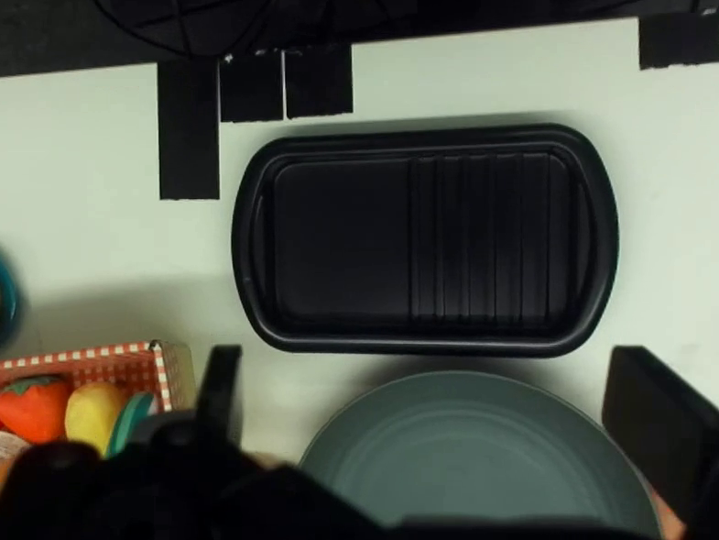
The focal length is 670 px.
how far away is the surface at 586,270 from the camera in this shot
Give it in centimeters.
around 45.7 cm
how far away is the surface at 377,71 from the camera in this shot
Give it in centimeters.
around 48.6 cm
how far away is the surface at 289,172 from the camera in this shot
Give it in centimeters.
around 49.0 cm
how far away is the surface at 487,7 from the camera in this shot
Give it in centimeters.
around 117.5 cm
